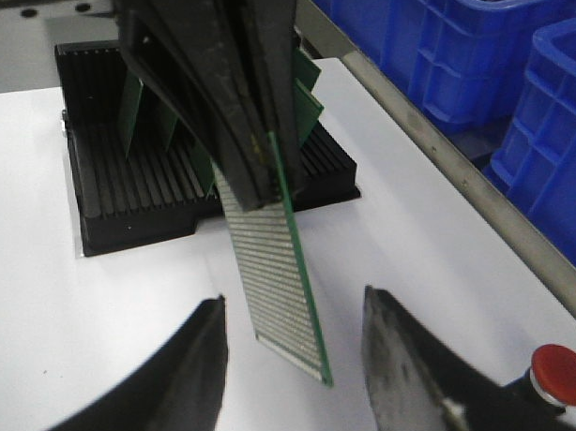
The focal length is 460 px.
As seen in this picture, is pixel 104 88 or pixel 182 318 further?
pixel 104 88

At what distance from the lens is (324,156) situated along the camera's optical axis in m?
0.466

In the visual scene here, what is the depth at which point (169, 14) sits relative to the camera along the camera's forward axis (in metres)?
0.121

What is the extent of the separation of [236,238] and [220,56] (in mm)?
77

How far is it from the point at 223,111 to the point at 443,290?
33.9cm

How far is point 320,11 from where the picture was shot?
684 mm

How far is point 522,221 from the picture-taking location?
1.442 ft

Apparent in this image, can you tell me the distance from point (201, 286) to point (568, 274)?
318 millimetres

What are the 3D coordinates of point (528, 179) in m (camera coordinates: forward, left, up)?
(0.430, -0.222, 0.033)

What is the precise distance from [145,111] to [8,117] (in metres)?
0.151

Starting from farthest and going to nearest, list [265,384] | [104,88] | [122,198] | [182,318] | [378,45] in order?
[378,45], [104,88], [122,198], [182,318], [265,384]

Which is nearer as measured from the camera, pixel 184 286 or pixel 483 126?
pixel 184 286

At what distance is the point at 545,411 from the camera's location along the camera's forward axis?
30.2cm

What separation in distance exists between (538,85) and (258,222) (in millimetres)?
326

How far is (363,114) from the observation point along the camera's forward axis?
583mm

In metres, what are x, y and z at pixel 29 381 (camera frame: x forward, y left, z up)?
(0.315, 0.173, -0.111)

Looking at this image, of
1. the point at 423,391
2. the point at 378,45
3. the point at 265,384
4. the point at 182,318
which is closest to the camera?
the point at 423,391

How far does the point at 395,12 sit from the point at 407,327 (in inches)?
20.20

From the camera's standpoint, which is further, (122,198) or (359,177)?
(359,177)

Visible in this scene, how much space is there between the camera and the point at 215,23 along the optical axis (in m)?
0.126

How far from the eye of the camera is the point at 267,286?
0.167 m

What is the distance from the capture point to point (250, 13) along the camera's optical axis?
0.436 feet

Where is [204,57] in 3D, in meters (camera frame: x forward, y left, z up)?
(0.125, 0.023, 0.043)
